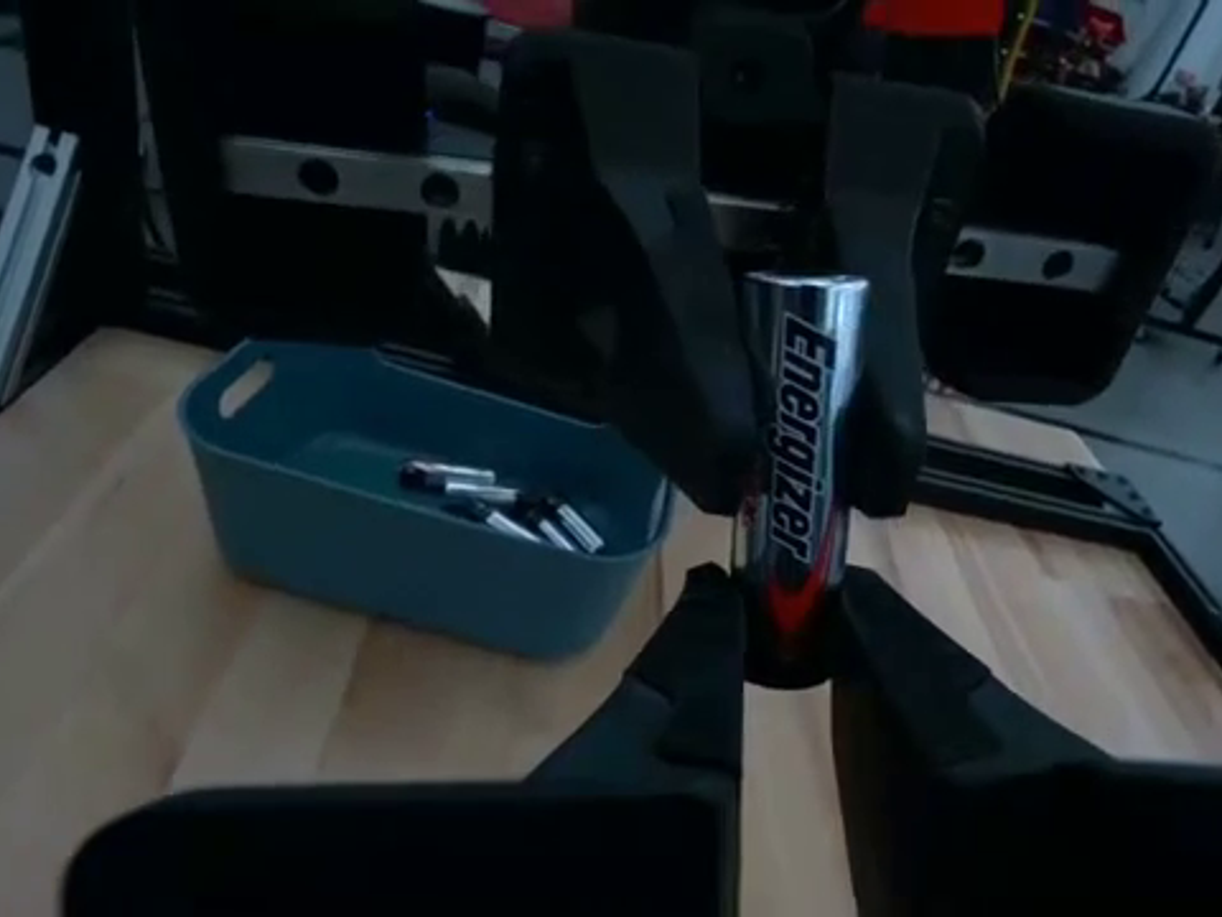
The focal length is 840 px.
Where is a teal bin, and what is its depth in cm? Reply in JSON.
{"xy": [344, 538], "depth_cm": 33.3}
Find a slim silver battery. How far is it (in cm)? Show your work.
Position in the image: (803, 309)
Edges: (792, 633), (805, 276)
Apparent span = sqrt((805 - 792)^2 + (633 - 276)^2) = 357 px
Real span ≈ 4.0 cm
Depth = focal length * real span / apparent span = 840 * 4.0 / 357 = 9.4 cm
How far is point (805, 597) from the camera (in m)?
0.095
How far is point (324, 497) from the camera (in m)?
0.319
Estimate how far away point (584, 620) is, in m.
0.357
